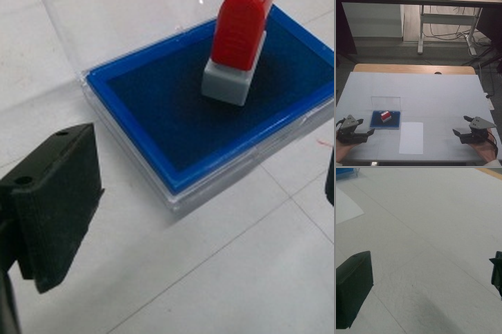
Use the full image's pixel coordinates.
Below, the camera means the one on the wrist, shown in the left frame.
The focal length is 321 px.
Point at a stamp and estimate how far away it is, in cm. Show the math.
Pixel: (237, 49)
Edge pixels: (213, 41), (260, 52)
Size in the image = √((260 - 213)² + (52 - 41)²) = 48 px
True size ≈ 2.2 cm
Distance = focal length × true size / size in the image = 321 × 2.2 / 48 = 14.7 cm
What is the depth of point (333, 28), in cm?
22.5
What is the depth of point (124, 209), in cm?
14.7
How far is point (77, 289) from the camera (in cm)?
12.9
